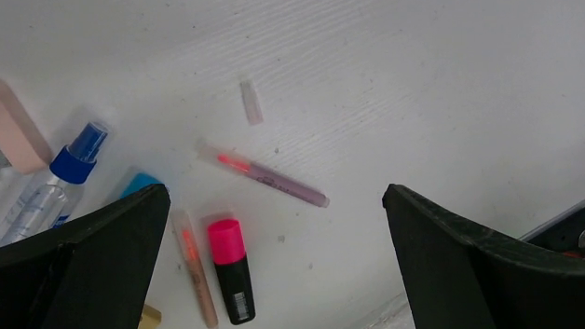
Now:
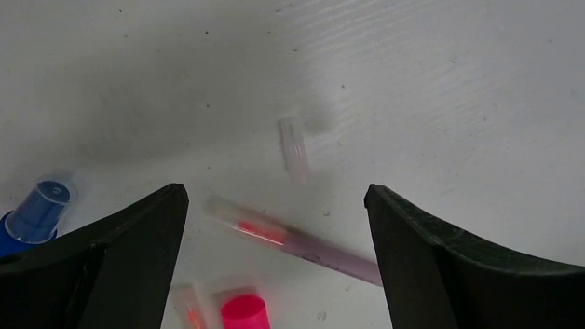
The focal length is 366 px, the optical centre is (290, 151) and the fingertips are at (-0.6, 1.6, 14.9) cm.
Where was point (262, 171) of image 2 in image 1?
[231, 118]
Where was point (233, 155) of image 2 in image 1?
[212, 107]
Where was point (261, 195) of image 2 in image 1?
[231, 137]
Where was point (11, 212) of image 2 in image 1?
[70, 143]
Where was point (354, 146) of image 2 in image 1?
[290, 101]
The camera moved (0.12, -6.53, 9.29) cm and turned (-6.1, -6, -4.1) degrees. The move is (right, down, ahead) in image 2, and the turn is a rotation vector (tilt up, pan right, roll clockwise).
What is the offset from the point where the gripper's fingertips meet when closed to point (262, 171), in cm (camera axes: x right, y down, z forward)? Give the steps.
In image 1: (231, 118)
Lens distortion: small
Without the rotation = (231, 118) rotated by (6.1, 6, 4.1) degrees = (273, 76)
Disparity in y = 76 - 171 = -95 px
Pixels from centre = 76 - 151 = -75 px
Depth = (focal length × move down - pixels from centre × move ahead) / disparity = (366 × (-6.53) - (-75) × 9.29) / (-95) = (-2389.98 - (-696.75)) / (-95) = -1693.23 / (-95) = 17.8 cm
Right of the camera = (x - centre x) × depth / focal length = (262 - 290) × 17.8 / 366 = -1.4 cm
Down from the camera = (y - centre y) × depth / focal length = (171 - 151) × 17.8 / 366 = 1.0 cm
Offset = (right, down, depth) - fingertips = (-1.4, 1.0, 17.8) - (-0.6, 1.6, 14.9) = (-0.8, -0.6, 2.9) cm
Between the fingers? no
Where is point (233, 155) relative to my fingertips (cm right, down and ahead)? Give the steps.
In image 1: (212, 107)
Lens distortion: small
Without the rotation = (212, 107) rotated by (6.1, 6, 4.1) degrees = (255, 64)
Disparity in y = 64 - 155 = -91 px
Pixels from centre = 64 - 151 = -87 px
Depth = (focal length × move down - pixels from centre × move ahead) / disparity = (366 × (-6.53) - (-87) × 9.29) / (-91) = (-2389.98 - (-808.23)) / (-91) = -1581.75 / (-91) = 17.4 cm
Right of the camera = (x - centre x) × depth / focal length = (233 - 290) × 17.4 / 366 = -2.7 cm
Down from the camera = (y - centre y) × depth / focal length = (155 - 151) × 17.4 / 366 = 0.2 cm
Offset = (right, down, depth) - fingertips = (-2.7, 0.2, 17.4) - (-0.6, 1.6, 14.9) = (-2.1, -1.4, 2.5) cm
Between the fingers? no
